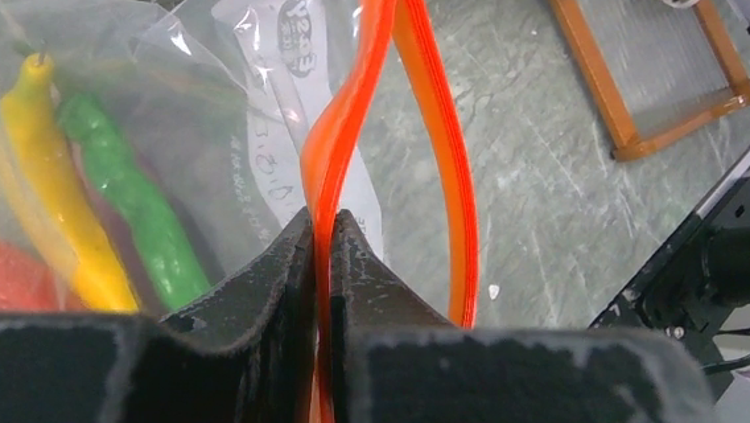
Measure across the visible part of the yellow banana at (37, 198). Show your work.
Real size ≈ 4.0 cm
Opposite edges: (11, 208), (81, 183)
Size in the image = √((81 - 11)² + (208 - 183)²) = 74 px
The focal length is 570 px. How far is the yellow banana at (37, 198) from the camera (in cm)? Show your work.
Depth = focal length × real size / size in the image = 570 × 4.0 / 74 = 30.8 cm
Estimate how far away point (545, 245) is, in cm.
43.7
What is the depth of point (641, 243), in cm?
47.4
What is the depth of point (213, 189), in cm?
29.9
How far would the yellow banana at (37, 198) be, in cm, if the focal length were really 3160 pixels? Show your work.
Depth = focal length × real size / size in the image = 3160 × 4.0 / 74 = 170.8 cm
